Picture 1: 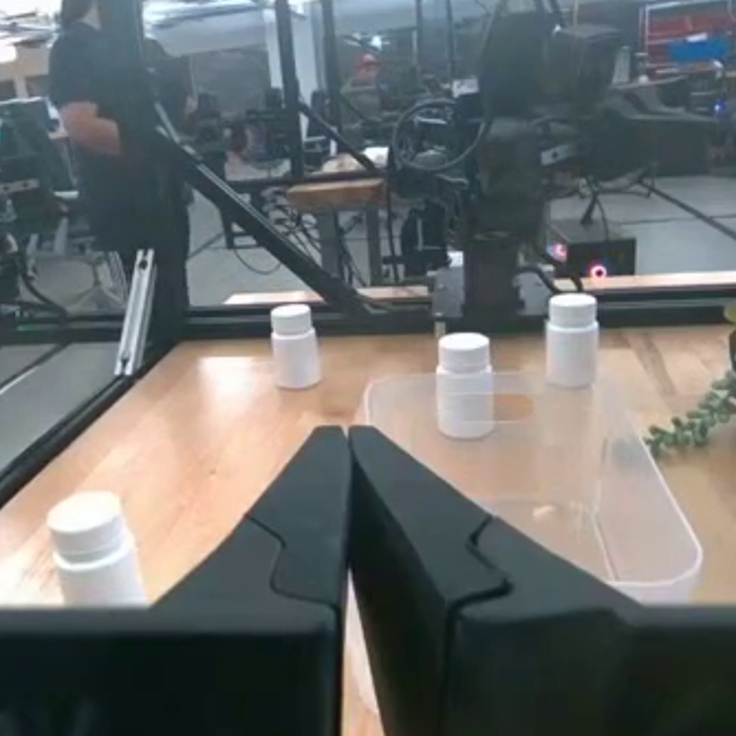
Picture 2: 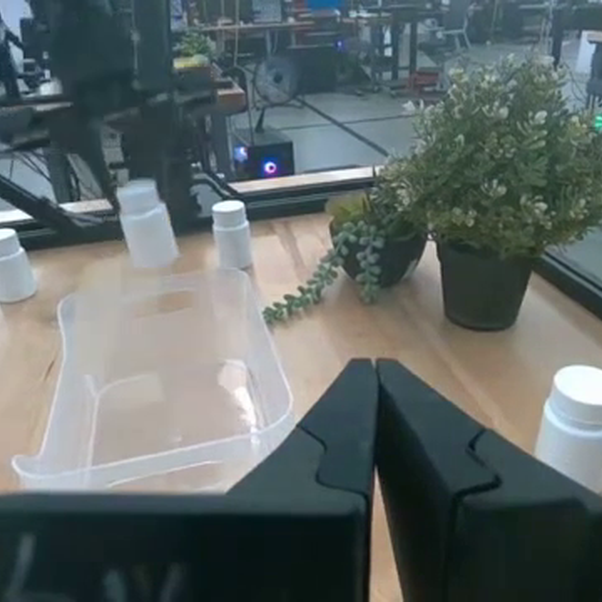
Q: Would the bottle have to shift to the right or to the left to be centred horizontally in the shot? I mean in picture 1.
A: right
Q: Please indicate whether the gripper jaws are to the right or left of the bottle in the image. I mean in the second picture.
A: left
